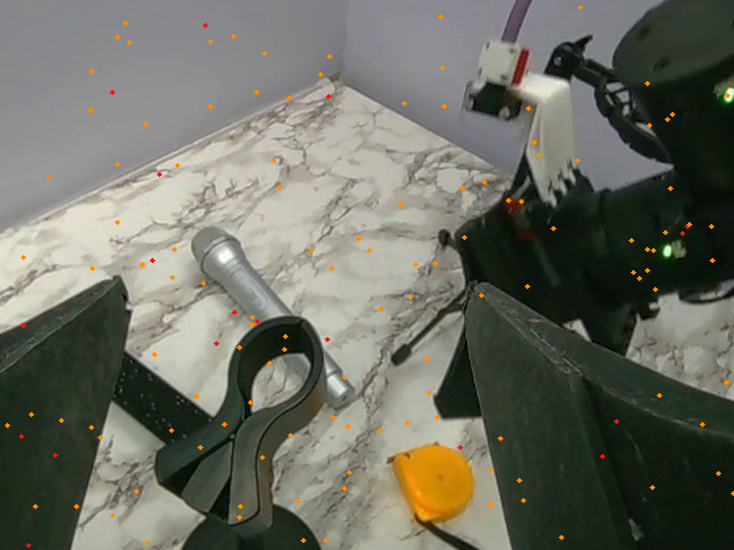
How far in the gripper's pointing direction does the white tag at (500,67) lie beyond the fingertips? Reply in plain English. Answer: Looks like 16.5 cm.
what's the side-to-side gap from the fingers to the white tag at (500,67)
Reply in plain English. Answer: About 9.3 cm right.
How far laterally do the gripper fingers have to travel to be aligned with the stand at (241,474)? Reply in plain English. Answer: 2.8 cm left, roughly.
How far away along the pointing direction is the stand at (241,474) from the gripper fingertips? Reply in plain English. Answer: Approx. 0.6 cm.
